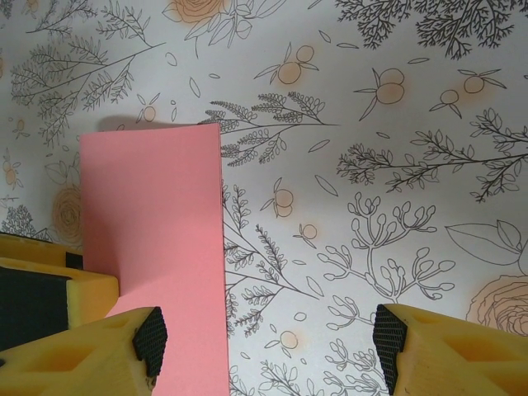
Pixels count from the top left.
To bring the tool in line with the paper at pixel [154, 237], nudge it left.
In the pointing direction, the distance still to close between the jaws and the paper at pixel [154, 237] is 89 millimeters.
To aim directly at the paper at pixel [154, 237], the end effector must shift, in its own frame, down.
